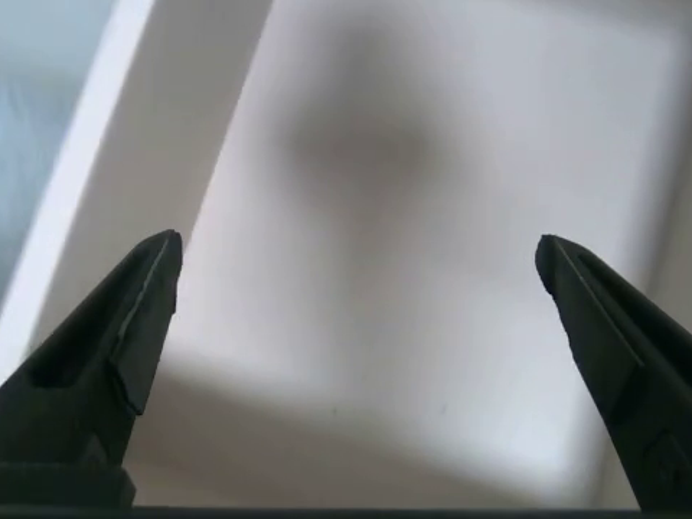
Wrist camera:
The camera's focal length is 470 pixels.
The distance between the lens and the spot at (469,136) is three hundred fifty-one millimetres.
The z-distance from the camera to the spot at (134,105) is two hundred thirty-four millimetres.
From the lens, the spot at (38,183) is about seven hundred forty-four millimetres away.
From the spot at (134,105) to the spot at (154,52) it is twenty-nine millimetres.
